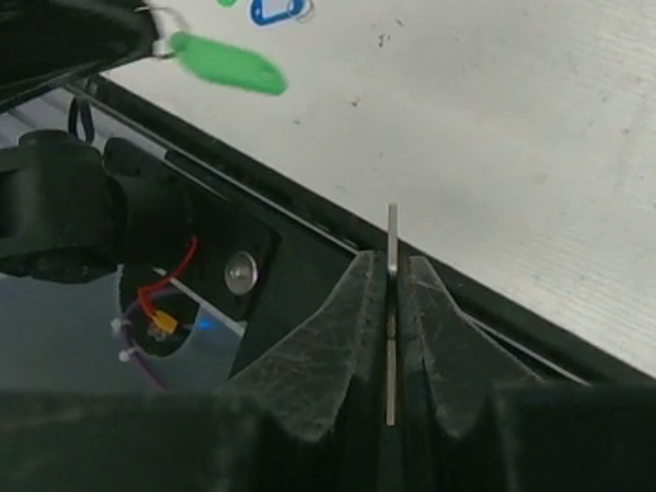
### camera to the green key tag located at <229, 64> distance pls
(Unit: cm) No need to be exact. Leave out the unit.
24

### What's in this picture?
A dark gripper holds a thin metal piece near the edge of a pale, speckled surface, with colored tags at the top and some wiring at the left.

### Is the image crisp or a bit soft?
It's a bit soft, with blur on the items near the top left.

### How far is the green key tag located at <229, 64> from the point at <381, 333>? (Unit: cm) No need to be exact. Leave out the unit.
15

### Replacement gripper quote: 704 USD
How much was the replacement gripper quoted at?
It was quoted at 704 USD.

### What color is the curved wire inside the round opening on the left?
The curved wire is red.

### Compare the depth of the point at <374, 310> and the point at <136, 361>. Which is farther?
point at <136, 361>

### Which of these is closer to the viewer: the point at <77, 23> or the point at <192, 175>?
point at <77, 23>

